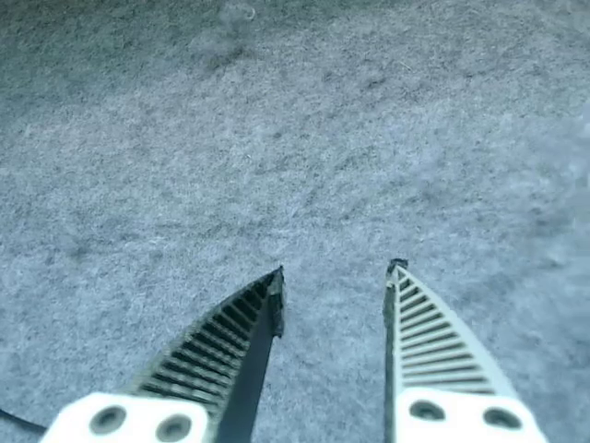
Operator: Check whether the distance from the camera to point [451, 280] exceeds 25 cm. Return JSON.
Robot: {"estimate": false}
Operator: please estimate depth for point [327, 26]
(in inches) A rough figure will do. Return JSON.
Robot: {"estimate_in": 10}
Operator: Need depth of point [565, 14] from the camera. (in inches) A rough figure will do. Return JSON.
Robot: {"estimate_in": 9}
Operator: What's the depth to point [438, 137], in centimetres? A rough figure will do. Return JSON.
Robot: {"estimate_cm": 20}
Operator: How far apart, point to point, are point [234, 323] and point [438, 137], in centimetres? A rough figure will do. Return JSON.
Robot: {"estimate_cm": 15}
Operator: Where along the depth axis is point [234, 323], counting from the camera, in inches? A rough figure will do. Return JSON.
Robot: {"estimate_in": 4}
